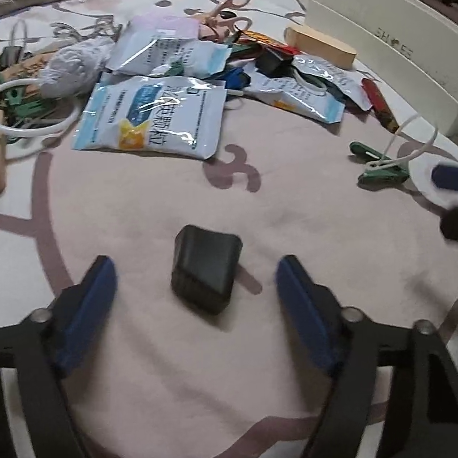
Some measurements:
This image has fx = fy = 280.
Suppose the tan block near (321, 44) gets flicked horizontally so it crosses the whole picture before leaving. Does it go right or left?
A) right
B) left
B
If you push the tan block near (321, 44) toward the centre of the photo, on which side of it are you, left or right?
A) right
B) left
A
